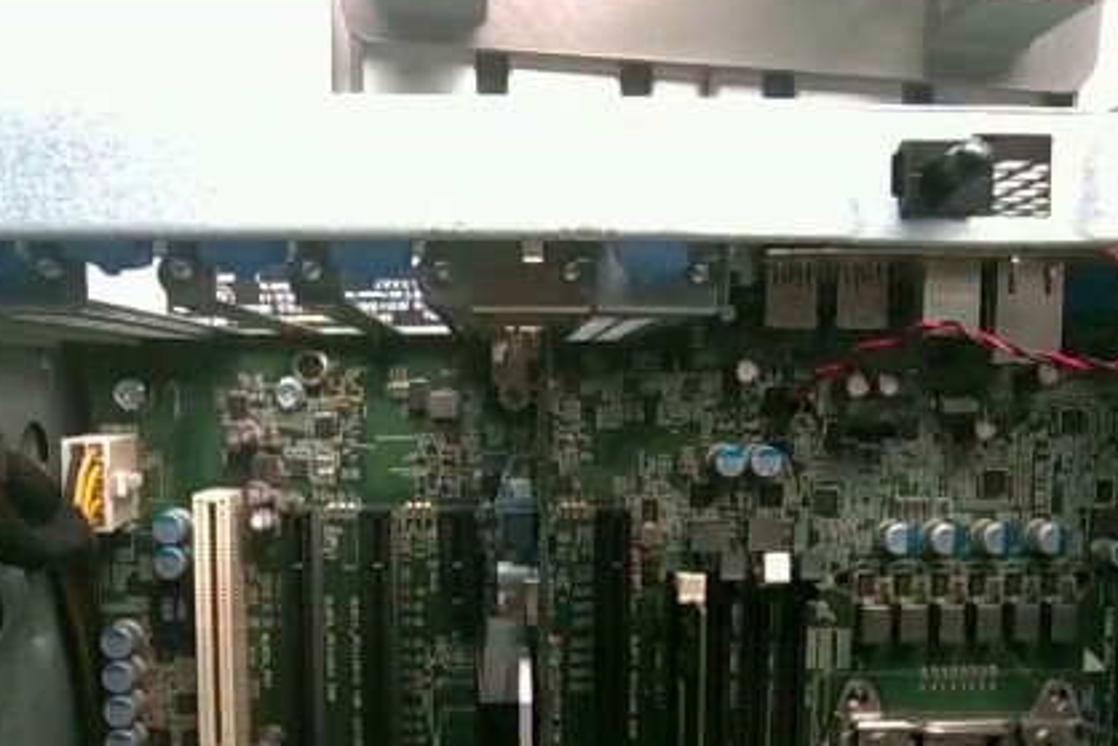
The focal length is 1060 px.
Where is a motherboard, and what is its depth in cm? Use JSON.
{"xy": [766, 568], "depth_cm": 26.4}
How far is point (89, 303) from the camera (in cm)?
17.3
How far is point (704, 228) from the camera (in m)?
0.127
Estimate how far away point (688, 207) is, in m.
0.126
